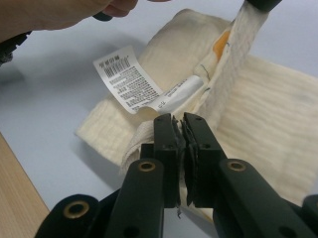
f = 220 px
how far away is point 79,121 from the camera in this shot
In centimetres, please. 19.8 centimetres.
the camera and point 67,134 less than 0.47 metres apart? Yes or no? Yes.
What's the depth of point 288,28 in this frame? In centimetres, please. 23.4 centimetres.
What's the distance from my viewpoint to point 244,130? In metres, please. 0.171 metres.
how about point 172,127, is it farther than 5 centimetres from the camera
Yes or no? Yes.
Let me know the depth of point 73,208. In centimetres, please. 5.5 centimetres.
